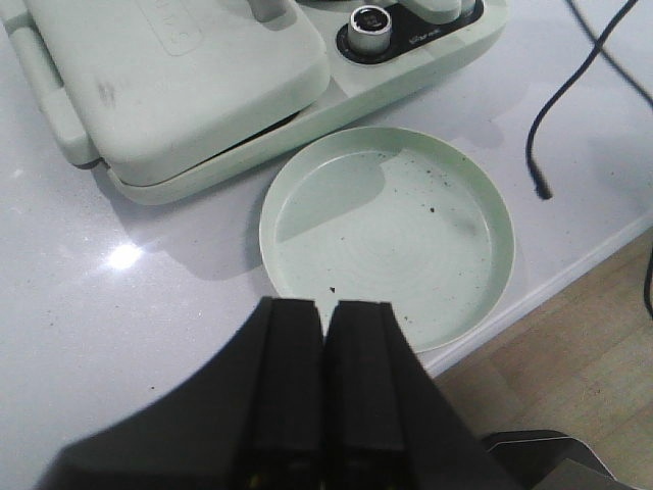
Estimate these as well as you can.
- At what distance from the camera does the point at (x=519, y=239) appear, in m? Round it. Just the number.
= 0.38
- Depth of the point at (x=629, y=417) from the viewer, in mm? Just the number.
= 1042
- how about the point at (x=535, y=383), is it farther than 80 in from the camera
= no
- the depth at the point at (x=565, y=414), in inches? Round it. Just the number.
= 41
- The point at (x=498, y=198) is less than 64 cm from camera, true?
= yes
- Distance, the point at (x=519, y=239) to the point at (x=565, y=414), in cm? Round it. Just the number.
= 84
